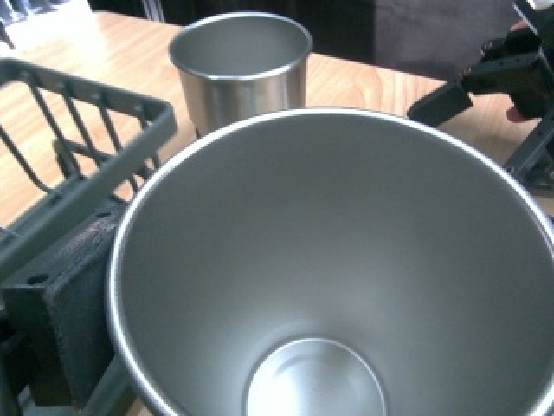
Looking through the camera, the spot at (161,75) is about 34.9 cm away.
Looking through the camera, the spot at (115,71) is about 35.7 cm away.
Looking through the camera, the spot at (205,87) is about 19.1 cm away.
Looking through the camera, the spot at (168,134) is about 12.8 cm away.
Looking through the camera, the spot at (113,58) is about 37.4 cm away.
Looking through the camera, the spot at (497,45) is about 23.8 cm away.
